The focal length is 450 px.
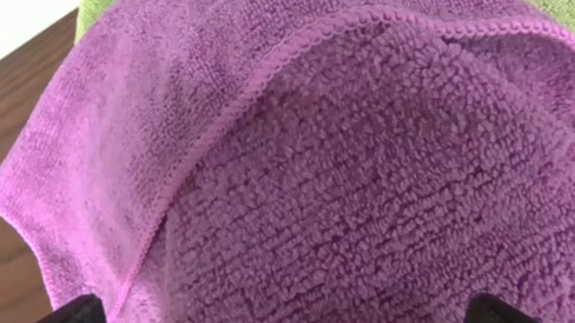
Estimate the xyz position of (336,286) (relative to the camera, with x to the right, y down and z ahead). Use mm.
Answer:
(12, 30, 107)

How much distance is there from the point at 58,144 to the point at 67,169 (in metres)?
0.011

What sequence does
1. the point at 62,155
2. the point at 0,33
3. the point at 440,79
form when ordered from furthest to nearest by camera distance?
the point at 0,33 > the point at 62,155 > the point at 440,79

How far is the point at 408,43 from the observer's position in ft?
0.334

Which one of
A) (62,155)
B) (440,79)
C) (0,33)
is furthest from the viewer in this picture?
(0,33)

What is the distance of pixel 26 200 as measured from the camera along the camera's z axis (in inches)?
7.79

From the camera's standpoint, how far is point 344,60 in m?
0.103

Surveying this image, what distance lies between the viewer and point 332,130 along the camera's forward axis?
0.106 metres

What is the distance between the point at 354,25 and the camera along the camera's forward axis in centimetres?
10.2

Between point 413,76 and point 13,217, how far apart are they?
0.189 metres

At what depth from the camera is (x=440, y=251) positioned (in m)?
0.105

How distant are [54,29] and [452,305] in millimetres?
252

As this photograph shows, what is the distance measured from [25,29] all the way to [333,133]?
23.3 cm

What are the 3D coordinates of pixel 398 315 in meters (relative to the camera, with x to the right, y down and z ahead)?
(0.026, 0.036, 0.106)

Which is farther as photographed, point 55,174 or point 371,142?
point 55,174

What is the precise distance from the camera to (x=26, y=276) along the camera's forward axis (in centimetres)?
21.6

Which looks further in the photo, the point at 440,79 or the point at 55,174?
the point at 55,174

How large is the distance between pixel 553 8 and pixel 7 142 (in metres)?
0.257

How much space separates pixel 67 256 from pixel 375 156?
15.3cm

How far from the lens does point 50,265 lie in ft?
0.646

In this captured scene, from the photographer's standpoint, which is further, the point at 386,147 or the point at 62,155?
the point at 62,155

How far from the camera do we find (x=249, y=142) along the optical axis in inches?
4.30

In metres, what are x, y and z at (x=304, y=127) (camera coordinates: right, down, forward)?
(0.004, -0.008, 0.107)
